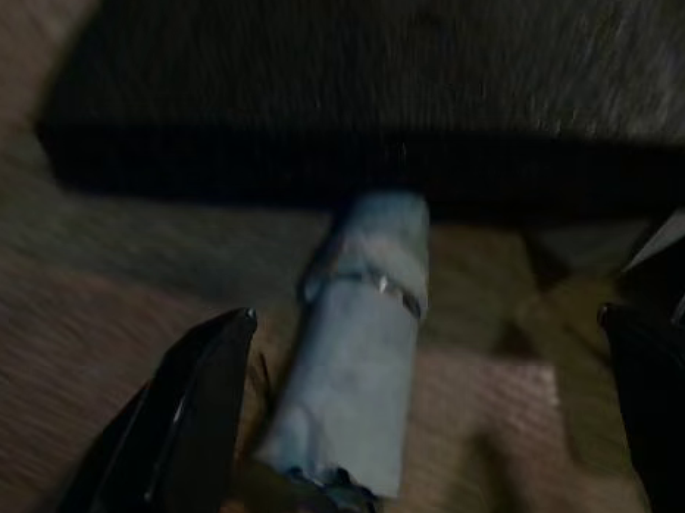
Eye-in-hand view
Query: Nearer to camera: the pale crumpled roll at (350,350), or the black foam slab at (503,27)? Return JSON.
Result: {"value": "pale crumpled roll"}
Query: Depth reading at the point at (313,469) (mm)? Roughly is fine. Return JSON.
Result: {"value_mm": 97}
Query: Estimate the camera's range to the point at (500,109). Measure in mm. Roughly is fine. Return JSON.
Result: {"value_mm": 116}
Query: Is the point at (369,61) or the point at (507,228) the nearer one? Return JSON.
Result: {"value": "point at (369,61)"}
